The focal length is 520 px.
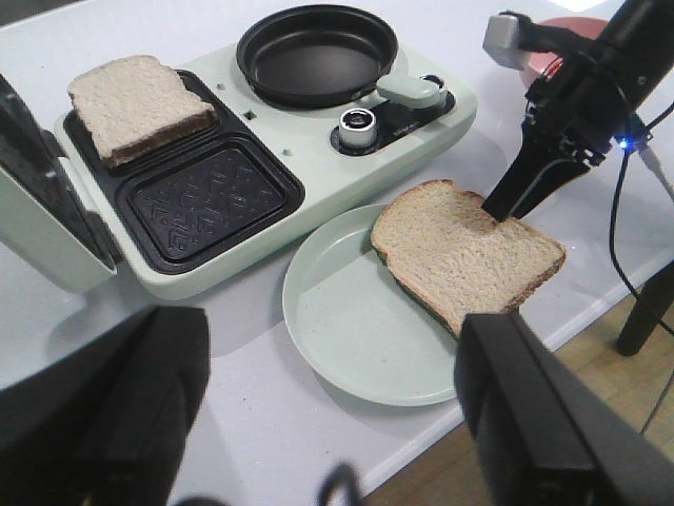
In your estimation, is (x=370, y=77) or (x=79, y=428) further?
(x=370, y=77)

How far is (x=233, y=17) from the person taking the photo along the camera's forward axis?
734 millimetres

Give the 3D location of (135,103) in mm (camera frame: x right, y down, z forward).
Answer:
(-192, -119, 492)

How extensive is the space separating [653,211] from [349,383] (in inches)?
12.68

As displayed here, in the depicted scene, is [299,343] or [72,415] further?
[299,343]

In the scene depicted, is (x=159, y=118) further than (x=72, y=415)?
Yes

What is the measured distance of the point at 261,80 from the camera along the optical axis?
53.5cm

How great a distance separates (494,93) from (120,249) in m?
0.43

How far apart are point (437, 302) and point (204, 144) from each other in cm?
25.3

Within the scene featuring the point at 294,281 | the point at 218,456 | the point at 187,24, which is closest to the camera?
the point at 218,456

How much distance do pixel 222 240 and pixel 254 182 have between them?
0.222ft

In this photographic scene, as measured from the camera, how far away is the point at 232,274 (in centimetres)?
41.6

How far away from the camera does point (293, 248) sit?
46.6 centimetres

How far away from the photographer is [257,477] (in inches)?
13.71

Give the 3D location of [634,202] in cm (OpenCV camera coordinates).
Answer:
(27.4, -2.5, 48.2)

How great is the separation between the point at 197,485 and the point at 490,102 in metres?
0.47

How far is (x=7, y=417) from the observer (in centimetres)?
6.9

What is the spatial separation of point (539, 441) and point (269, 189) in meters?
0.38

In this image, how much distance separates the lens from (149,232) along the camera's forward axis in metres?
0.41

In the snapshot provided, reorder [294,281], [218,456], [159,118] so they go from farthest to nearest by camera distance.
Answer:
[159,118] → [294,281] → [218,456]

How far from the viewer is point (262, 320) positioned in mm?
422

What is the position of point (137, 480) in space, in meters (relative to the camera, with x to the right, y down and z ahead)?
(-0.028, 0.035, 0.072)

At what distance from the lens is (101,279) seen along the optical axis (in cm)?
33.6
